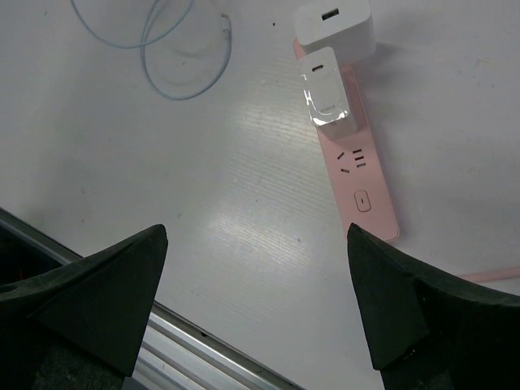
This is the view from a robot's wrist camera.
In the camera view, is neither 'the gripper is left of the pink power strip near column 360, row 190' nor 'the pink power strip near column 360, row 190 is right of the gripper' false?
yes
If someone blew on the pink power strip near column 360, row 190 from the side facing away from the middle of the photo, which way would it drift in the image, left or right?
left
